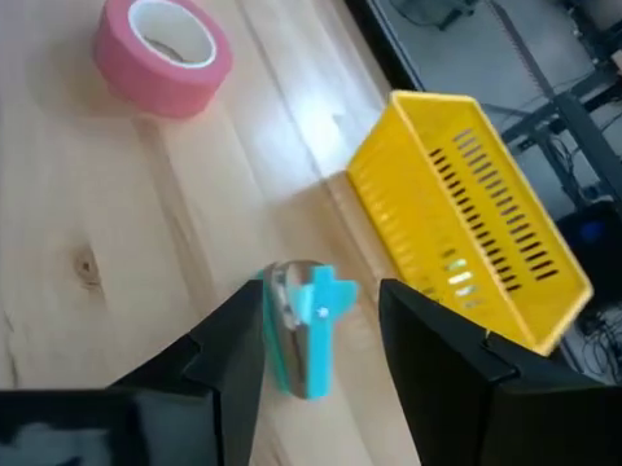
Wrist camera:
What planar move lines the claw up with the small teal stapler at 307,329, no forward motion (inches)? left by 0.2 inches, down by 1.4 inches
Tell me how far into the scene the small teal stapler at 307,329 sits, measured from the camera. (in inches) 6.2 inches
